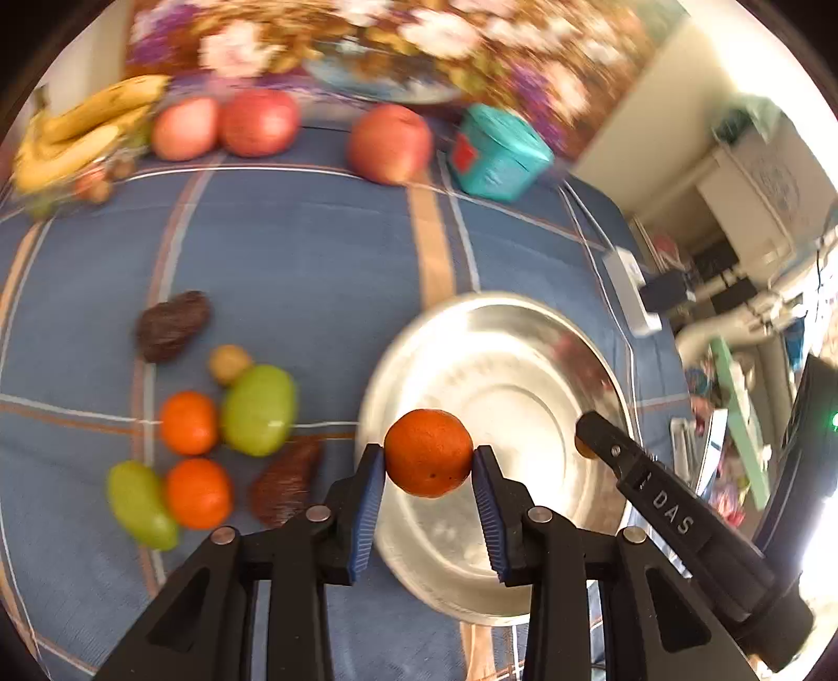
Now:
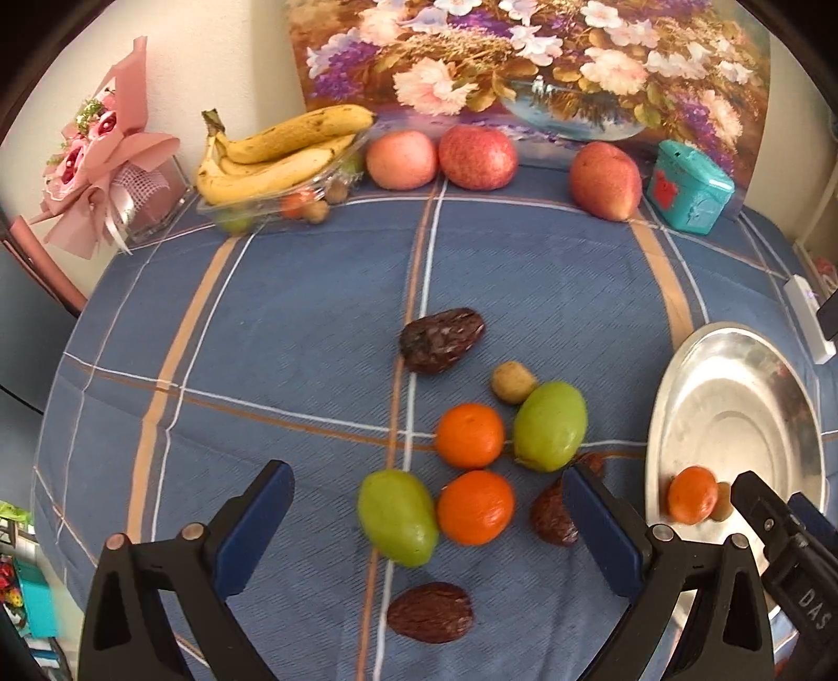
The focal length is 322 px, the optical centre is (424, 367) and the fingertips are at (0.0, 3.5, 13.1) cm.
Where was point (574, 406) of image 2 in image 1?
[275, 391]
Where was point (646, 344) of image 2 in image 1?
[390, 316]
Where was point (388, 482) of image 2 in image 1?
[126, 473]
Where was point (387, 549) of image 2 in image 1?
[137, 535]
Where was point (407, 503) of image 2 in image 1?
[143, 491]
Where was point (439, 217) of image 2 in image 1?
[202, 191]
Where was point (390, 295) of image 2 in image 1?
[140, 280]
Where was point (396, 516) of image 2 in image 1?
[137, 505]
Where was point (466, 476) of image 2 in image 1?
[183, 464]
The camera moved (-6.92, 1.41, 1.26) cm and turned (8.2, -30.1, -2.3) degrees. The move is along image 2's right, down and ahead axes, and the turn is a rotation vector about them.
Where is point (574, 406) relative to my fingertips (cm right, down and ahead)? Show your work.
In image 1: (275, 391)
Lens distortion: too large to triangulate
Depth by eye ≈ 15.4 cm
Right of the camera ≈ 7.9 cm
Down from the camera ≈ 2.0 cm
Offset = (right, down, depth) - fingertips = (7.9, 2.0, 15.4) - (0.0, 3.5, 13.1) = (7.9, -1.5, 2.3) cm
Would the fingertips close on that exact spot? no
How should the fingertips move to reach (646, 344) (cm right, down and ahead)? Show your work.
In image 1: (390, 316)
Lens distortion: too large to triangulate
Depth by eye ≈ 19.0 cm
Right of the camera ≈ 15.9 cm
Down from the camera ≈ -1.7 cm
Offset = (right, down, depth) - fingertips = (15.9, -1.7, 19.0) - (0.0, 3.5, 13.1) = (15.9, -5.2, 5.9) cm
Would the fingertips close on that exact spot? no
